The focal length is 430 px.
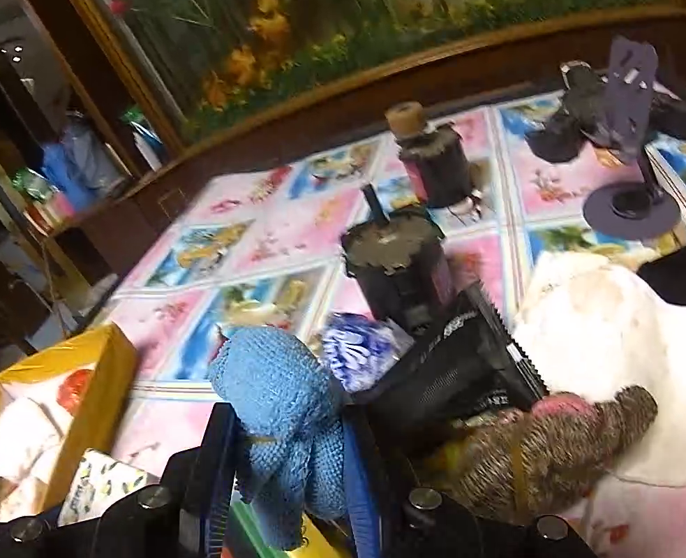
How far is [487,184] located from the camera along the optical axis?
0.384m

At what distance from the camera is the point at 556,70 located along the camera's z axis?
1.004 m

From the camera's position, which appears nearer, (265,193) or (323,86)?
(265,193)

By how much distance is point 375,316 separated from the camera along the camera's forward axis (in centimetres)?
27.9

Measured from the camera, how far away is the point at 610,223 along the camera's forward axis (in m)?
0.271

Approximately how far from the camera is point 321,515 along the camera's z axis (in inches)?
4.26

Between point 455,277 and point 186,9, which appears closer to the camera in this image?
point 455,277

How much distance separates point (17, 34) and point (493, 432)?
16.545 feet

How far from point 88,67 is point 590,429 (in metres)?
1.906

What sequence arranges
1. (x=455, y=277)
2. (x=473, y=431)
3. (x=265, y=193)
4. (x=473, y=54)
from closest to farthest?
(x=473, y=431), (x=455, y=277), (x=265, y=193), (x=473, y=54)

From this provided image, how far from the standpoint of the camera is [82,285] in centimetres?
207.8

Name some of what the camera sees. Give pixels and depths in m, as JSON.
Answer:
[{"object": "blue knitted cloth", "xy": [283, 401], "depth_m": 0.101}]

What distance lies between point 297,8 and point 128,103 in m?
0.861

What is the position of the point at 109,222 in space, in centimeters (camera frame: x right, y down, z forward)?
(-96.9, -25.1, 159.4)

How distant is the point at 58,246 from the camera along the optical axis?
189.6 cm

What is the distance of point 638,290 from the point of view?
0.178 meters

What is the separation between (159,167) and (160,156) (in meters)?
0.049

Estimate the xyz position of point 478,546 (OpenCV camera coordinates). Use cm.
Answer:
(2.6, 4.6, 6.3)
